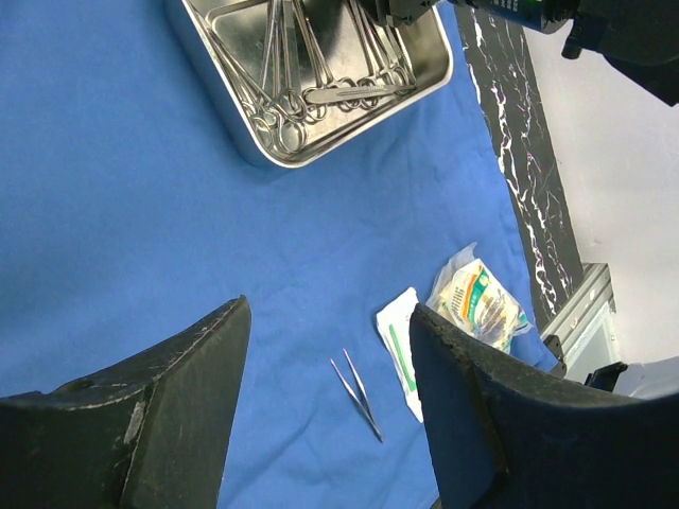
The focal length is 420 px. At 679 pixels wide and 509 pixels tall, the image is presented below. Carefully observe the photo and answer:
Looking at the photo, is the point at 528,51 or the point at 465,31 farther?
the point at 528,51

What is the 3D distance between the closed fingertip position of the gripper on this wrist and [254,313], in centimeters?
18.0

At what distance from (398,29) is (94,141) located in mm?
306

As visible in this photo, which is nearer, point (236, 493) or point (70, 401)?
point (70, 401)

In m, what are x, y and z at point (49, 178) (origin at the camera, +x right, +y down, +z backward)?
(-0.167, -0.046, -0.243)

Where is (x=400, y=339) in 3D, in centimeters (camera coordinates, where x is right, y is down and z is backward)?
(6.6, 7.9, -40.0)

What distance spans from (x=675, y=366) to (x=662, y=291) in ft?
1.15

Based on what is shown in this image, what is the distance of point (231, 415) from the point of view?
0.419 ft

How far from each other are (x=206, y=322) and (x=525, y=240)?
1.760ft

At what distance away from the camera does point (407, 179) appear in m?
0.42

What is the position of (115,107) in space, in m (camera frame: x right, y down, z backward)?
(-0.139, -0.096, -0.264)

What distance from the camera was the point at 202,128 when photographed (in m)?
0.30

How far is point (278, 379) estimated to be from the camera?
329 millimetres

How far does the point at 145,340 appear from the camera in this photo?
0.27 metres

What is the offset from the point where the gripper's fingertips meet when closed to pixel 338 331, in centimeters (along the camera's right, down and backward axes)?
(0.8, 4.6, -21.5)

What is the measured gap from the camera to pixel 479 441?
7.7 centimetres

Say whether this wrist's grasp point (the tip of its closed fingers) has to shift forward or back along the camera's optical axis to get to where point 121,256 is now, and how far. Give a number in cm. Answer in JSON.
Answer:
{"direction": "forward", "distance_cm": 11.6}

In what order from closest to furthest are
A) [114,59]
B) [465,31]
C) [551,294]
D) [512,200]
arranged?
[114,59] < [465,31] < [512,200] < [551,294]

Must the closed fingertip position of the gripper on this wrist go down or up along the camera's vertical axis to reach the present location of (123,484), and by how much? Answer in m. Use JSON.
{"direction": "down", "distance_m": 0.018}

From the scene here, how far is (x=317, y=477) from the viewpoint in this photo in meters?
0.35

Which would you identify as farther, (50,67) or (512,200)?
(512,200)

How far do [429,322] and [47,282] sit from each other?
230 millimetres

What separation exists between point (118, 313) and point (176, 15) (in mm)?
196

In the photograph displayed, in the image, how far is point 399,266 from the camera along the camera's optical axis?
0.41 meters

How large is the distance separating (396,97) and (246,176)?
0.608 ft

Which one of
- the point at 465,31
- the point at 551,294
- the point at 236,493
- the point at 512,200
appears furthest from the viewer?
the point at 551,294

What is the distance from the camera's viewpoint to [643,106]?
0.55 meters
